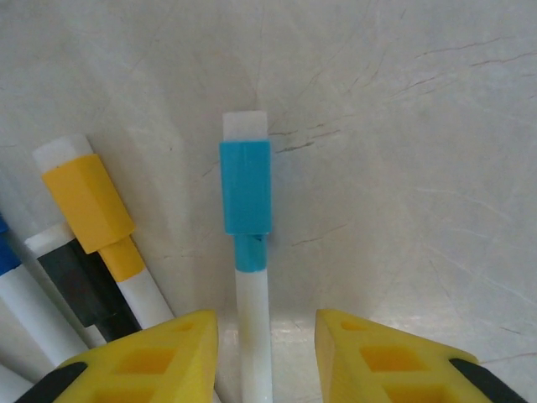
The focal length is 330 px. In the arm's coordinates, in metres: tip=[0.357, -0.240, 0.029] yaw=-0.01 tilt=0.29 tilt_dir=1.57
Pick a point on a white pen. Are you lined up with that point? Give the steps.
White pen: pixel (253, 336)
Spot straight below the gripper: (266, 327)
Gap right in the image ≈ -0.004 m
Gap up in the image ≈ -0.002 m
Image right, in the arm's axes = (cos(yaw), sin(yaw)) = (cos(-0.01), sin(-0.01)) = (1.000, -0.010)
Image up, in the arm's axes = (-sin(yaw), cos(yaw)) = (0.010, 1.000)
Move = gap right * image right + gap up * image up = -0.004 * (1.000, -0.010) + (-0.002) * (0.010, 1.000) = (-0.004, -0.002) m
Goal = tip + move = (0.357, -0.240) + (-0.004, -0.002) = (0.353, -0.242) m
Distance to move = sqrt((-0.004)^2 + (-0.002)^2) = 0.004 m
Lined up (within 0.02 m)? 0.004 < 0.02, so yes
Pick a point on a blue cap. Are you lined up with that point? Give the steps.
Blue cap: pixel (246, 186)
Spot straight below the gripper: (266, 327)
Gap right in the image ≈ -0.004 m
Gap up in the image ≈ 0.041 m
Image right, in the arm's axes = (cos(yaw), sin(yaw)) = (cos(-0.01), sin(-0.01)) = (1.000, -0.010)
Image up, in the arm's axes = (-sin(yaw), cos(yaw)) = (0.010, 1.000)
Move = gap right * image right + gap up * image up = -0.004 * (1.000, -0.010) + 0.041 * (0.010, 1.000) = (-0.004, 0.041) m
Goal = tip + move = (0.357, -0.240) + (-0.004, 0.041) = (0.353, -0.199) m
Distance to move = sqrt((-0.004)^2 + 0.041^2) = 0.041 m
Lined up (within 0.02 m)? 0.041 >= 0.02, so no
